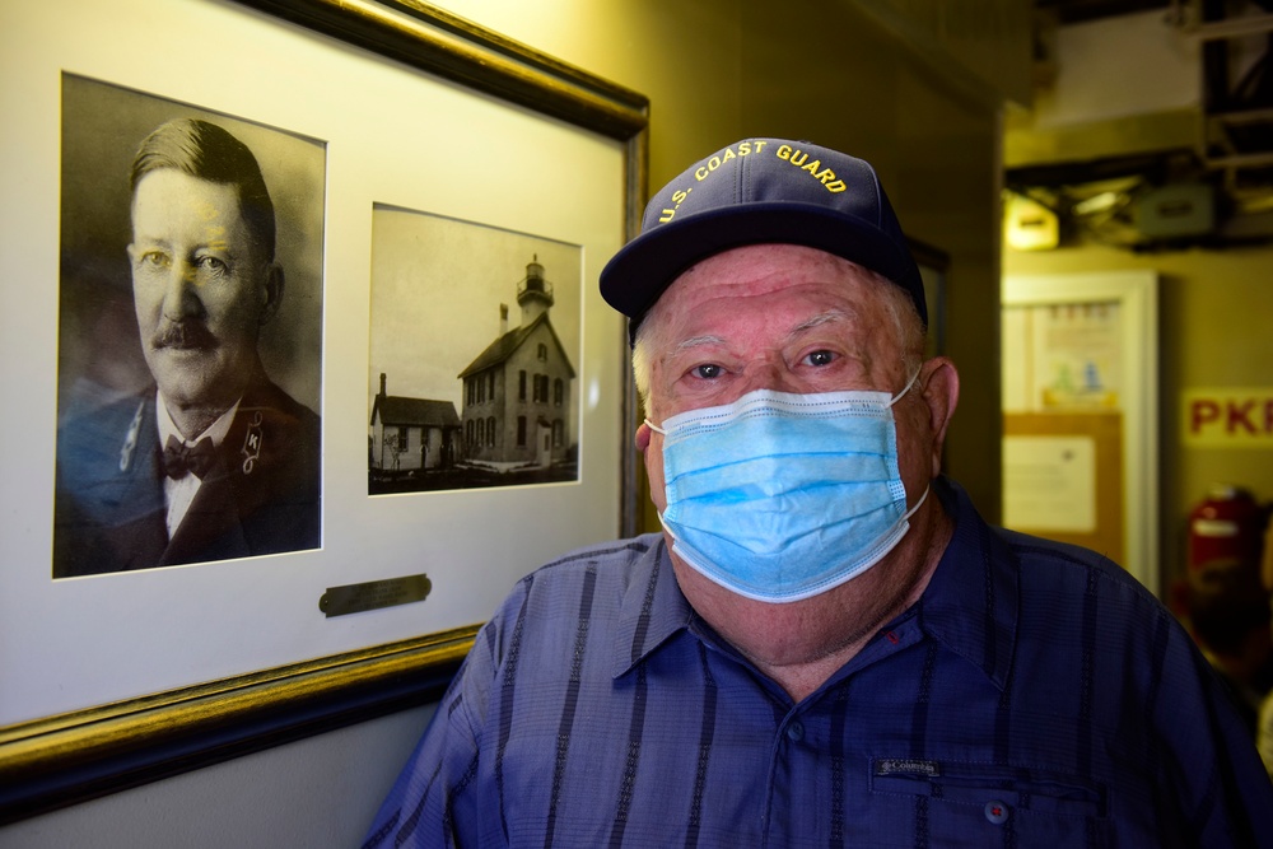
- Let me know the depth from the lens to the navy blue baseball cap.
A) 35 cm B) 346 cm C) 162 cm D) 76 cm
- D
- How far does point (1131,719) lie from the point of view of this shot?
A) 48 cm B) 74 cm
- B
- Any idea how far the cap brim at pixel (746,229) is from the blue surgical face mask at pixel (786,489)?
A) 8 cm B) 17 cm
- B
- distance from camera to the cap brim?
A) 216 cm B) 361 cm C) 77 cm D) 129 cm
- C
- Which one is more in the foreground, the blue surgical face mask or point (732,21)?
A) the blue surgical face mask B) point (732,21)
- A
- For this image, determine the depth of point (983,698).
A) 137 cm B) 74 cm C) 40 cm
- B
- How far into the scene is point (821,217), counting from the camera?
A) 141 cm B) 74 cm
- B
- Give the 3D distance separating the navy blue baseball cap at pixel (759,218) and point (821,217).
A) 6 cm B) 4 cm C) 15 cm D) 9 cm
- B
